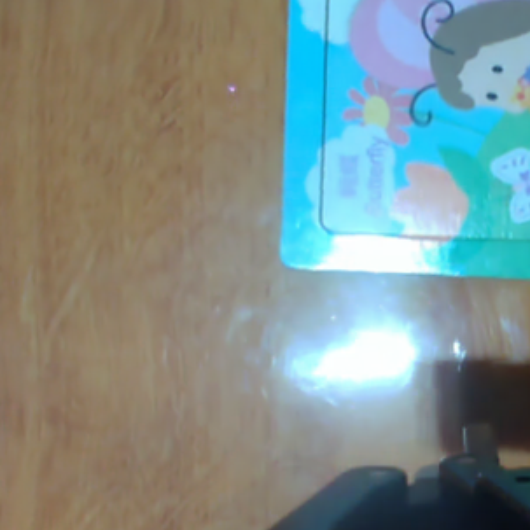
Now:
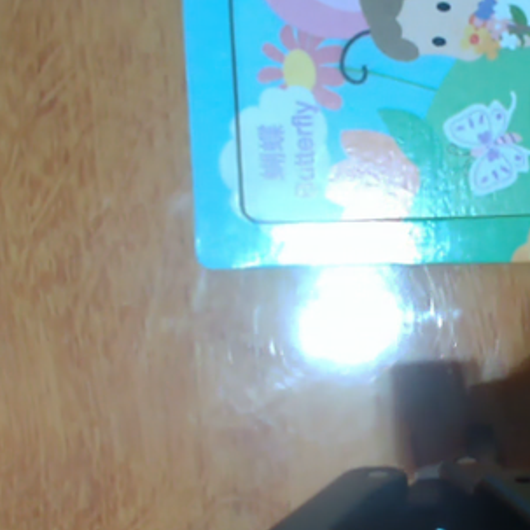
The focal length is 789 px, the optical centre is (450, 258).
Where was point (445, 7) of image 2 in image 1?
[498, 70]
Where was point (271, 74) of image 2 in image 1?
[354, 114]
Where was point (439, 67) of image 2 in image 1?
[491, 116]
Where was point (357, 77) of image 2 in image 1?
[423, 120]
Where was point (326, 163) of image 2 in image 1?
[391, 188]
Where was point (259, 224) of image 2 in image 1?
[333, 234]
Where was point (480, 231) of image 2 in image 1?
[515, 252]
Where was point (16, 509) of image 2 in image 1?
[108, 461]
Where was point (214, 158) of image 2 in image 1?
[301, 177]
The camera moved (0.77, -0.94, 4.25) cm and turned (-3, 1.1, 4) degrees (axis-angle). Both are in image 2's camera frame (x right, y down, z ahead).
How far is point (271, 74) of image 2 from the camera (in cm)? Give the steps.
Match in image 1: (354, 114)
Lens distortion: small
Without the rotation = (354, 114) rotated by (3, -1.1, -4) degrees = (326, 78)
Shift in x = 326 - 271 = 55 px
Pixels from centre = 326 - 450 = -124 px
Depth = (focal length * move right - pixels from centre * move ahead) / shift = (789 * 0.77 - (-124) * 4.25) / 55 = (607.53 - (-527)) / 55 = 1134.53 / 55 = 20.6 cm
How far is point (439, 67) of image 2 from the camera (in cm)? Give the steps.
Match in image 1: (491, 116)
Lens distortion: small
Without the rotation = (491, 116) rotated by (3, -1.1, -4) degrees = (465, 71)
Shift in x = 465 - 439 = 26 px
Pixels from centre = 465 - 450 = 15 px
Depth = (focal length * move right - pixels from centre * move ahead) / shift = (789 * 0.77 - 15 * 4.25) / 26 = (607.53 - 63.75) / 26 = 543.78 / 26 = 20.9 cm
